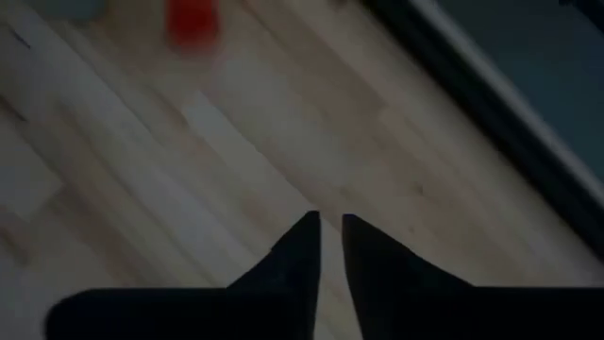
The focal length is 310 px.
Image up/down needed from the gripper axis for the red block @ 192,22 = up
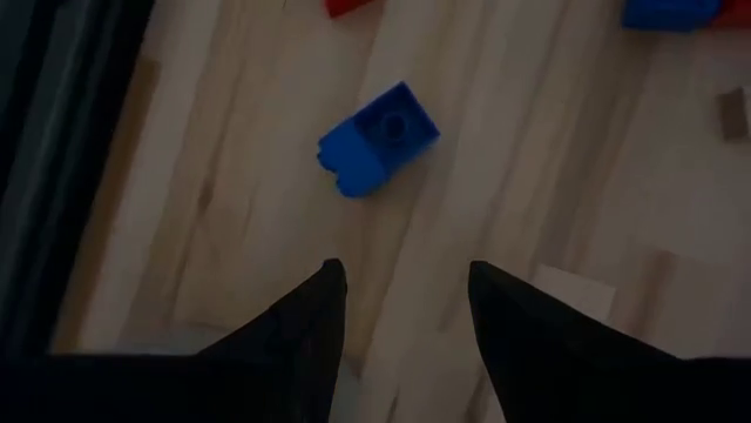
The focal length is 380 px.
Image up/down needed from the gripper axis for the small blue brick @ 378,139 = up
